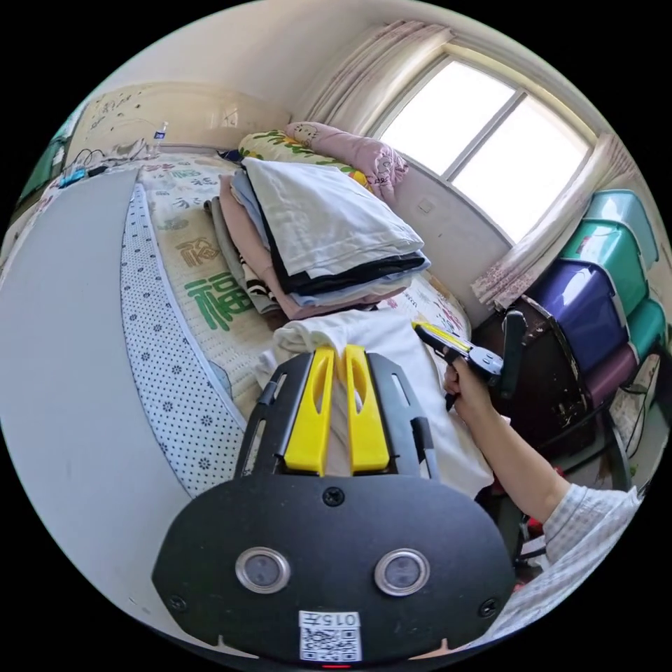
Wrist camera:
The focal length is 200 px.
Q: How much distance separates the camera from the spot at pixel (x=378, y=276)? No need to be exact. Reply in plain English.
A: Depth: 30 cm.
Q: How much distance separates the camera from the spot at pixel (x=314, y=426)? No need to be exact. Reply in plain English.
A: Depth: 7 cm.
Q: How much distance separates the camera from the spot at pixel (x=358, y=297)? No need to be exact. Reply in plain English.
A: Depth: 32 cm.
